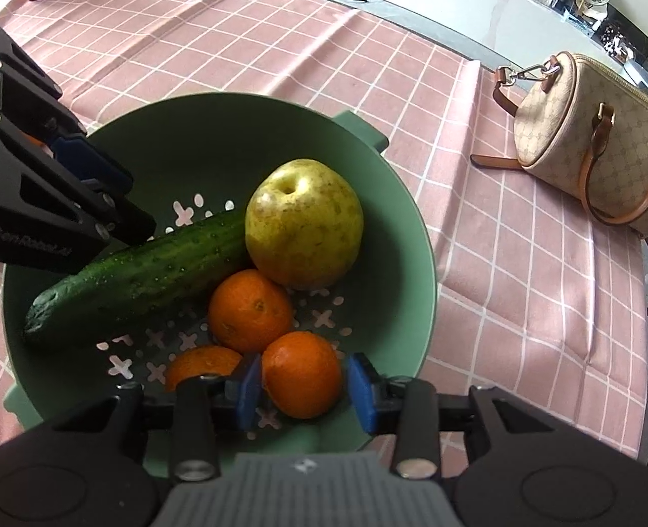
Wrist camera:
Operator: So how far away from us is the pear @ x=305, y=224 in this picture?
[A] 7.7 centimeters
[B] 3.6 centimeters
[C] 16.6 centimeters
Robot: C
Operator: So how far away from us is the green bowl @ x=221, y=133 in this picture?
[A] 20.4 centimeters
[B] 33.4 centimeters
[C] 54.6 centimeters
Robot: A
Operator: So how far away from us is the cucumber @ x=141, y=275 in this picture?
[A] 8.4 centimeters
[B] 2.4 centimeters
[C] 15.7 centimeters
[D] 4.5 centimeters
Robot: C
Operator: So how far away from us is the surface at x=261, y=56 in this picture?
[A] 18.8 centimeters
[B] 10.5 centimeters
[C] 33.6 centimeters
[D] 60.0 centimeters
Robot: C
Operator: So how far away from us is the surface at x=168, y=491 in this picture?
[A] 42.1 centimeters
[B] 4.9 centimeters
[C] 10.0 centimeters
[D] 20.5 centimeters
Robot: B
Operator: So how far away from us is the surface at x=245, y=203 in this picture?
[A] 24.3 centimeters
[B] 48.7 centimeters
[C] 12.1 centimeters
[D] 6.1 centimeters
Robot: A
